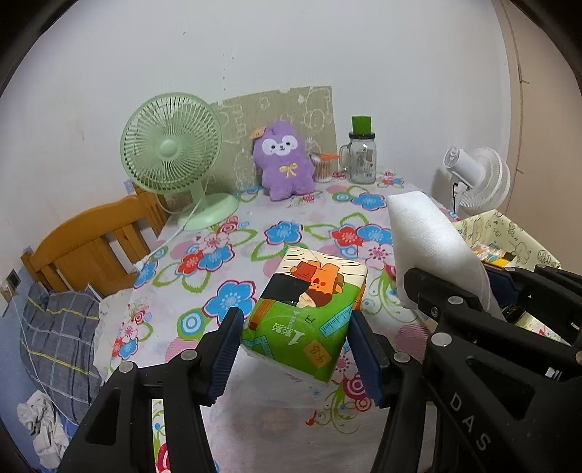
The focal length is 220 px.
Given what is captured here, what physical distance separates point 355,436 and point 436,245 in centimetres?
18.9

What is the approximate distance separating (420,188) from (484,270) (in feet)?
2.886

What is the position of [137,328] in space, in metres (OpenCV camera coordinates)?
(-0.254, 0.120, 0.286)

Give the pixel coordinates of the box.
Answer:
[524, 237]

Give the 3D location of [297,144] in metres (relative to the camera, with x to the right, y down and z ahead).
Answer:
(0.009, -0.286, 0.537)

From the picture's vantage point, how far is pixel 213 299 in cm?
32.4

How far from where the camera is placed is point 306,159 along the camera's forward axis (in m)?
0.549

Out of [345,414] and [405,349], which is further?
[405,349]

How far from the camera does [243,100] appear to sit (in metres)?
0.506

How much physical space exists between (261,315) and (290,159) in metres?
0.492

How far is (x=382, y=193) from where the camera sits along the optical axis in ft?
1.727

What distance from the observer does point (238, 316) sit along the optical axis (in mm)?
111

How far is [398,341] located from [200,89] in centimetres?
71.2

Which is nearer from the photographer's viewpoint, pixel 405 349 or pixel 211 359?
pixel 211 359

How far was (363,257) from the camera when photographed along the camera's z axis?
351 millimetres

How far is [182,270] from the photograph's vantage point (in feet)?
1.282

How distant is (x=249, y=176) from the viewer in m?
0.647

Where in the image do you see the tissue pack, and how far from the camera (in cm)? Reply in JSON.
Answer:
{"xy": [309, 309], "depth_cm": 11.4}

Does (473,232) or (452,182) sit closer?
(473,232)
